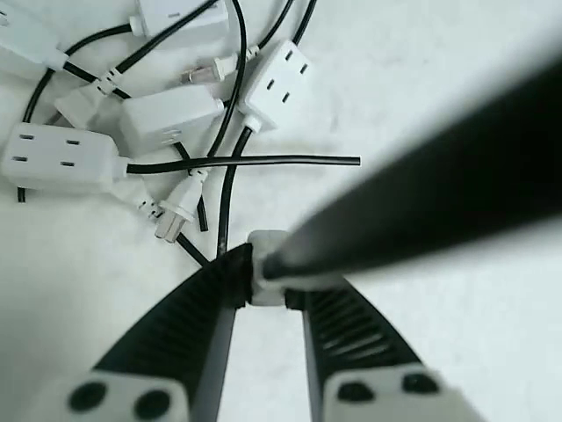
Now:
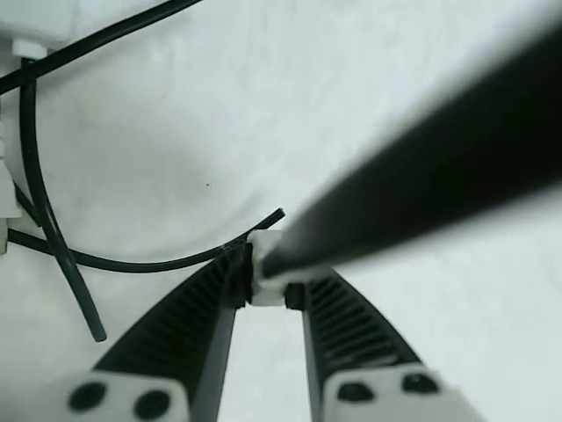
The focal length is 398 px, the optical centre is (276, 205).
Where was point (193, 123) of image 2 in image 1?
[321, 202]
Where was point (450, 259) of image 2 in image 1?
[462, 363]
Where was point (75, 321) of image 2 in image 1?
hidden
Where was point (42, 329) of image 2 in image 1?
hidden
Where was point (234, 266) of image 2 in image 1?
on the gripper
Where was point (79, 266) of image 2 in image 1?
hidden
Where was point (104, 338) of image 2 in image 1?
hidden
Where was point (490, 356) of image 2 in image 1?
out of view
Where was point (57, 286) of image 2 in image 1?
hidden
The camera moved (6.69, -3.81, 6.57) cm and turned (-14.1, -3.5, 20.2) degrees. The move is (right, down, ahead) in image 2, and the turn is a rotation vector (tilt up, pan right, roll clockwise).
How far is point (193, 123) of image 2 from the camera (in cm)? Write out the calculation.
Match in image 1: (321, 202)
Lens distortion: small
Corrected for the turn = (321, 202) rotated by (14.1, 3.5, -20.2) degrees = (326, 83)
Shift in x = 326 - 193 = 133 px
Pixels from centre = 326 - 276 = 50 px
Depth = (focal length · move right - pixels from centre · move ahead) / shift = (398 · 6.69 - 50 · 6.57) / 133 = (2662.62 - 328.5) / 133 = 2334.12 / 133 = 17.5 cm
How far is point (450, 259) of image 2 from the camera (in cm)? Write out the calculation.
Match in image 1: (462, 363)
Lens distortion: small
Corrected for the turn = (462, 363) rotated by (14.1, 3.5, -20.2) degrees = (509, 188)
Shift in y = 188 - 259 = -71 px
Pixels from centre = 188 - 205 = -17 px
Depth = (focal length · move down - pixels from centre · move ahead) / shift = (398 · (-3.81) - (-17) · 6.57) / (-71) = (-1516.38 - (-111.69)) / (-71) = -1404.69 / (-71) = 19.8 cm
